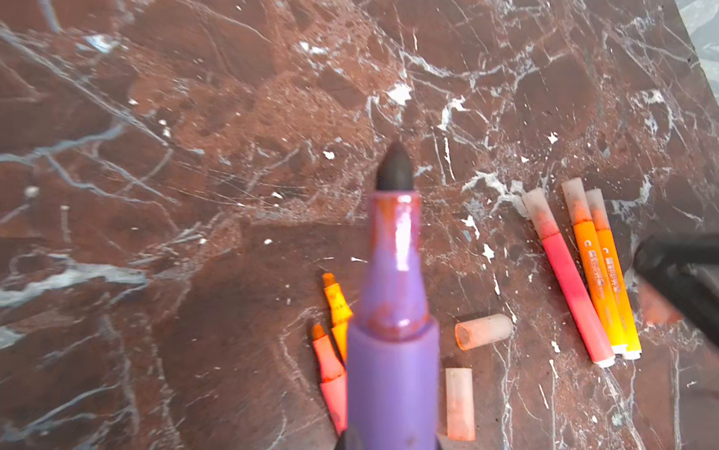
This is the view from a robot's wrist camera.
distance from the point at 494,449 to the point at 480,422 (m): 0.017
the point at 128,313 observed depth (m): 0.167
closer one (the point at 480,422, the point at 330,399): point at 330,399
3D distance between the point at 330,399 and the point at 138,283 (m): 0.101
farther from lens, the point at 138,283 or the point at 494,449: point at 494,449
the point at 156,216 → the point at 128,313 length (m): 0.043
